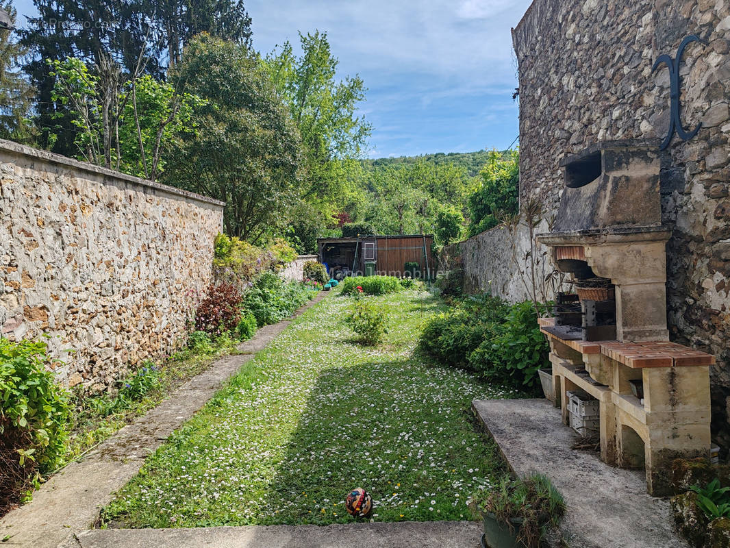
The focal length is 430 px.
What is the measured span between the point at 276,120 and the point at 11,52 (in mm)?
9790

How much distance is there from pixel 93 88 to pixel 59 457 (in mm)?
11896

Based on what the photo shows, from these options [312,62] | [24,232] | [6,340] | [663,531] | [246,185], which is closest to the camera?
[663,531]

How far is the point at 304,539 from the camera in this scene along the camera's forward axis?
2.49 metres

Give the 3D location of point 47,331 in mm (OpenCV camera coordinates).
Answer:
(-2821, 508, 3816)

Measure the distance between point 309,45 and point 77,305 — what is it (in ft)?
74.5

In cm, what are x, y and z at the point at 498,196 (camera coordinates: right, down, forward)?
(403, -233, 1301)

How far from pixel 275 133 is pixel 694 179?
11.9m

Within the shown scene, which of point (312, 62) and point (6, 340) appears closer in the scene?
point (6, 340)

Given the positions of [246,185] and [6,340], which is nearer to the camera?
[6,340]

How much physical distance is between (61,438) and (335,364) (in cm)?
402

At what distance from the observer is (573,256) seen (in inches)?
130

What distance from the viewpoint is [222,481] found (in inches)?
129

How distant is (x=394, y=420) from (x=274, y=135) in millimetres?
10750

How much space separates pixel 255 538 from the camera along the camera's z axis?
2.51 metres

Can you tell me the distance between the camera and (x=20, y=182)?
3.62 m

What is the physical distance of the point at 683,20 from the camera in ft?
9.92

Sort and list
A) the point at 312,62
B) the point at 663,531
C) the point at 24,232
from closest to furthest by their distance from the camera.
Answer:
the point at 663,531 < the point at 24,232 < the point at 312,62

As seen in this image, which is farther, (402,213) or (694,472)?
(402,213)

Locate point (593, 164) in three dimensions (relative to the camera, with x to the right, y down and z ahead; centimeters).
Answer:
(202, -97, 380)

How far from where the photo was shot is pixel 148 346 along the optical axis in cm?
578

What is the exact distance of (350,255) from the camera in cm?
2447

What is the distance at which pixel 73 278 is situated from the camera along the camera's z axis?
4.25 m
